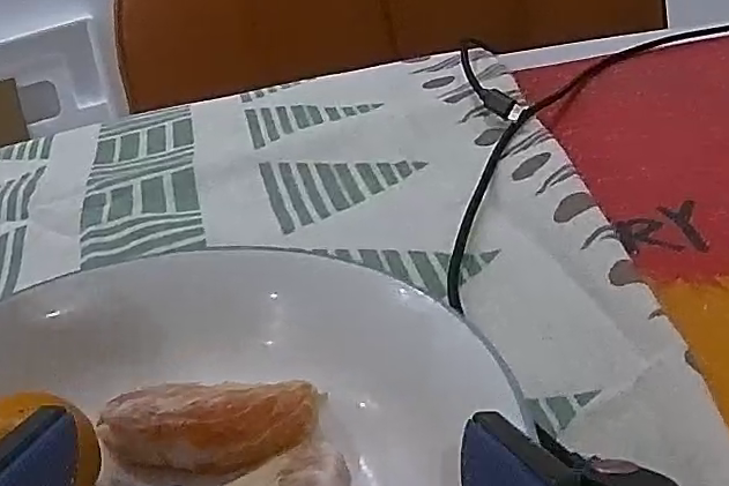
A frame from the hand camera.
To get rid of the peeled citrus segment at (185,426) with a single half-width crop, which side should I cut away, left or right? left
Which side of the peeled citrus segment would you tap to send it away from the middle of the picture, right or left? right
